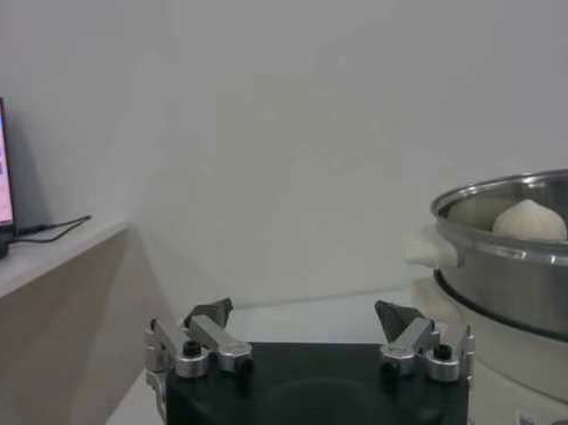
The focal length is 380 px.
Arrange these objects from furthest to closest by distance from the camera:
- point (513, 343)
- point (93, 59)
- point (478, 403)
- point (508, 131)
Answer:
point (93, 59) → point (508, 131) → point (478, 403) → point (513, 343)

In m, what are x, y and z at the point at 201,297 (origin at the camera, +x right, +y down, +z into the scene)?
(-0.163, 0.169, 0.758)

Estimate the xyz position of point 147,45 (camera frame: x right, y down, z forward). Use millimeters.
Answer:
(-240, -294, 672)

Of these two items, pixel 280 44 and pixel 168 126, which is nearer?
pixel 280 44

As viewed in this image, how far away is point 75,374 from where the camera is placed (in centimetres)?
83.3

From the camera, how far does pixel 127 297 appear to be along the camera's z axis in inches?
30.67

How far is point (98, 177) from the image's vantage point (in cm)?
73.4

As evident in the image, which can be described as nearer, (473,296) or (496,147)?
(473,296)

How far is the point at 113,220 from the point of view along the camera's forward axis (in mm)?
725

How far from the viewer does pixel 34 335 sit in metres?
0.824

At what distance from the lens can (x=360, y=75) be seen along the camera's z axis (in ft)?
2.098

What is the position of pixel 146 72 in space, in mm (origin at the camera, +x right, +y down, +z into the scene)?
(-246, -250, 682)

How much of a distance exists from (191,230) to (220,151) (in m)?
0.161

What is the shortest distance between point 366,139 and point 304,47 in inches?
7.32

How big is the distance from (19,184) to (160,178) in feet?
0.965

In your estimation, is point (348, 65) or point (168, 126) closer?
point (348, 65)

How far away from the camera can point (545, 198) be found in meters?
0.449

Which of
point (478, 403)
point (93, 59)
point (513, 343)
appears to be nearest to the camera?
point (513, 343)

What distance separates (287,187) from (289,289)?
195mm

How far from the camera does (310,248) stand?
710 millimetres

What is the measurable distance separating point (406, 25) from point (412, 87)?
9.8cm

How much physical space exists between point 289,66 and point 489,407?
1.830 feet

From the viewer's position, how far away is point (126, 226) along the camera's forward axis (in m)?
0.746
